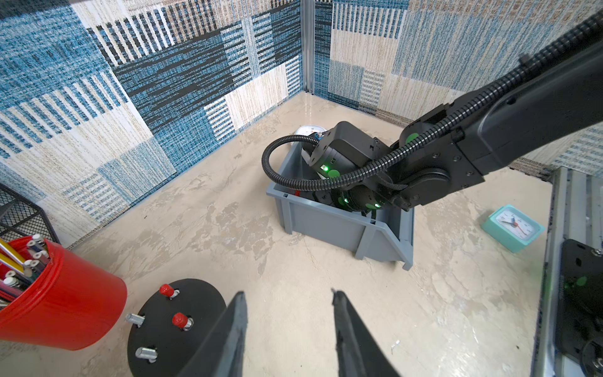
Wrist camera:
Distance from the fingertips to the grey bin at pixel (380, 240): 26.3 cm.
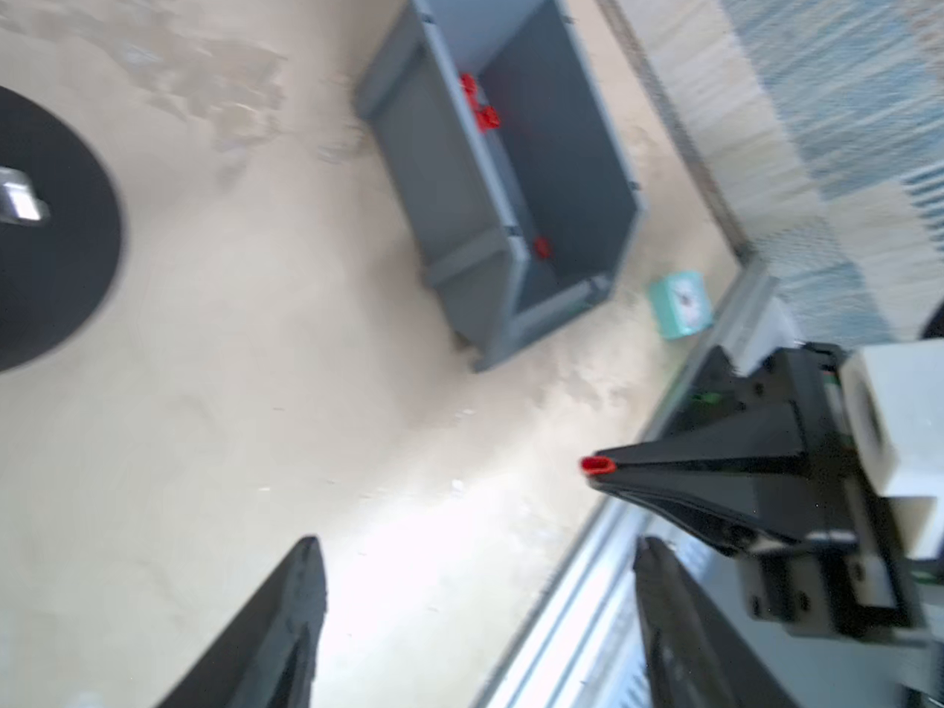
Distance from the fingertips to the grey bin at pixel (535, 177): 40.0 cm.
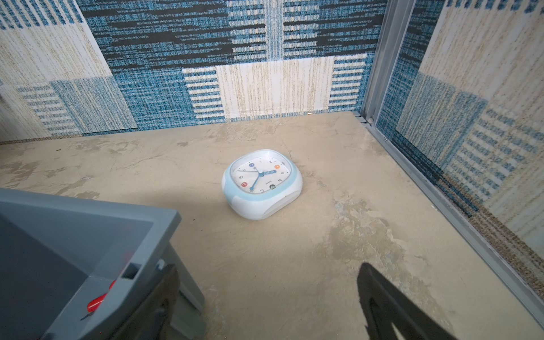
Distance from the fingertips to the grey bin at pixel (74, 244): 17.3 cm.
